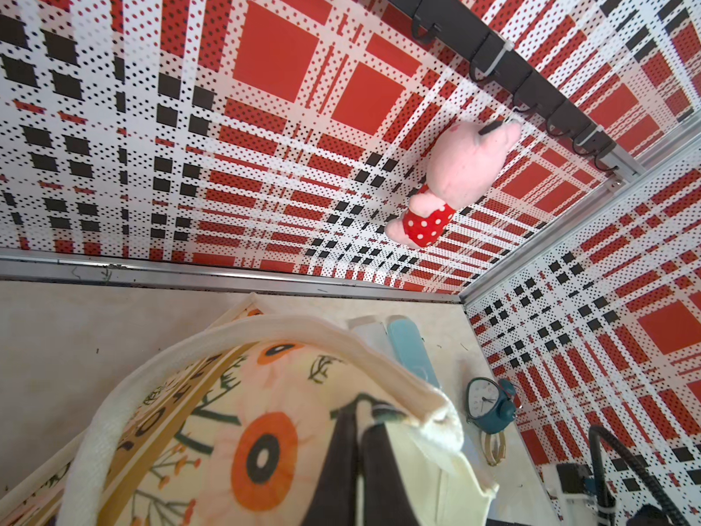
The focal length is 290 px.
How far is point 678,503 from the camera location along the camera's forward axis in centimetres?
50.0

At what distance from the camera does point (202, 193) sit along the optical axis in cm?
42.2

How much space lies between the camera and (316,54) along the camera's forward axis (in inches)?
12.02

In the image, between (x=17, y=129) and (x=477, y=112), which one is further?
(x=477, y=112)

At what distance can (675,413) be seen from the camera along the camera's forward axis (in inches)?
20.14

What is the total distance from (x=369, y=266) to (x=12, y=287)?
0.56 meters

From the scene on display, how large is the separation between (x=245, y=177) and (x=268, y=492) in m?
0.38

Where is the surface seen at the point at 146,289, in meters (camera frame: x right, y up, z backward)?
(-0.302, -0.037, -0.444)

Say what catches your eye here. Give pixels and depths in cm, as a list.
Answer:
- teal alarm clock [489,404]: 57.5 cm

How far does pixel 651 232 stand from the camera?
558 millimetres

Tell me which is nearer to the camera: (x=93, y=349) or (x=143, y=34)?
(x=143, y=34)

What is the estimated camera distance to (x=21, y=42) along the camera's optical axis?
25.3 cm

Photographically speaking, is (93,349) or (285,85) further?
(93,349)

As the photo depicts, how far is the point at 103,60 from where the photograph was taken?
274mm

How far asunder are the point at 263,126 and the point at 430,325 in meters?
0.55

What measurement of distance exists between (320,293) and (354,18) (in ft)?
1.44

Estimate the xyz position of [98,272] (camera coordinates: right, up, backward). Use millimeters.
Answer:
(-370, -13, -443)

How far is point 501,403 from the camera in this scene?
562 millimetres
